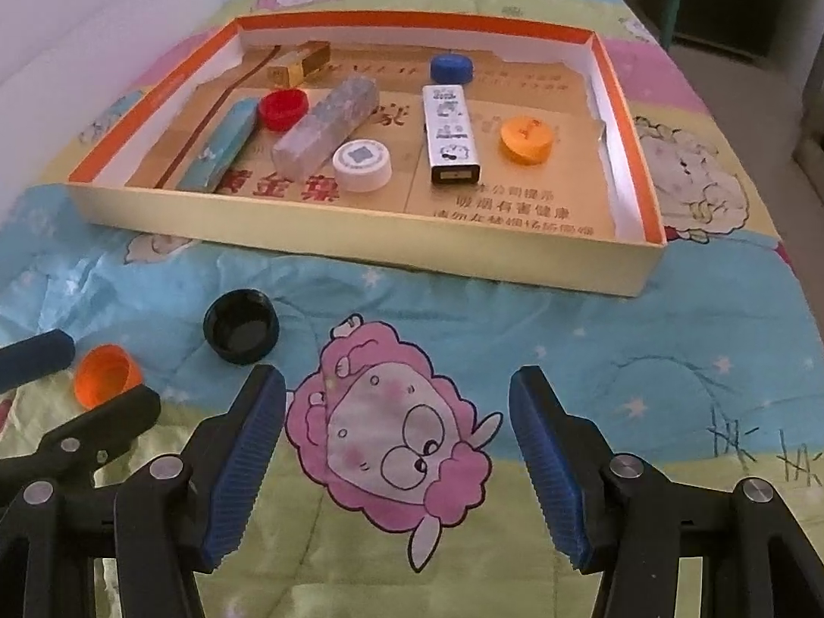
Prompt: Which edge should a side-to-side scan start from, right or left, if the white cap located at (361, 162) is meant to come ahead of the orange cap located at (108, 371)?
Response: right

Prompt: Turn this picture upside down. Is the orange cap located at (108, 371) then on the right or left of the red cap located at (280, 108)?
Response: right

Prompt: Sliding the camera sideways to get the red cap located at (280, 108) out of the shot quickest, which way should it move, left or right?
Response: right

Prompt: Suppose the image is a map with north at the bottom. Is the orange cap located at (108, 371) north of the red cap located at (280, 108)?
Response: yes

